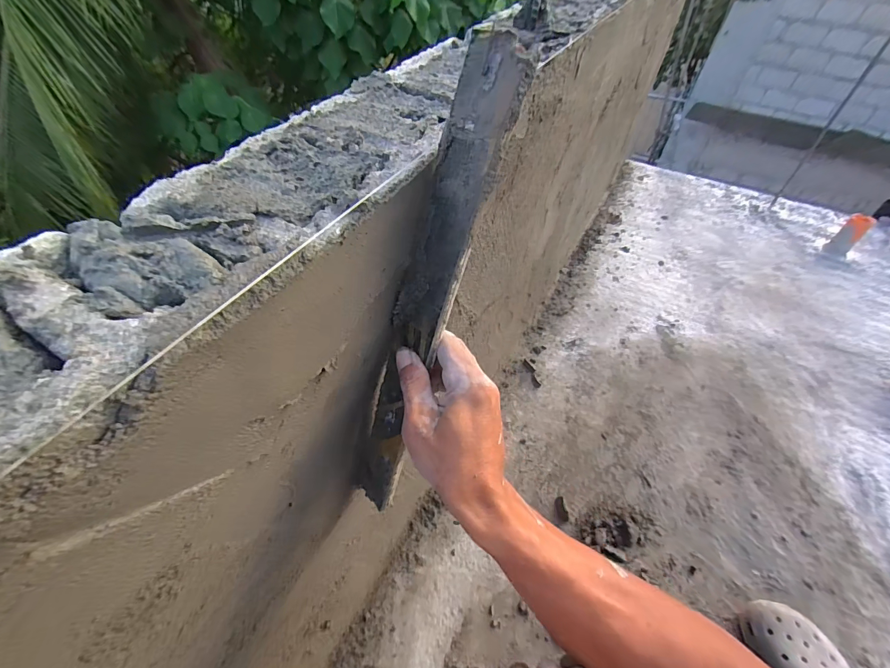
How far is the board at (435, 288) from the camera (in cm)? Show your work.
Opposite edges: (511, 30), (368, 498)
Actual size: about 38.4 cm
Size in pixels = sqrt((511 - 368)^2 + (498 - 30)^2) = 489 px
Focal length: about 390 px
Depth = focal length * actual size / size in pixels = 390 * 38.4 / 489 = 30.6 cm
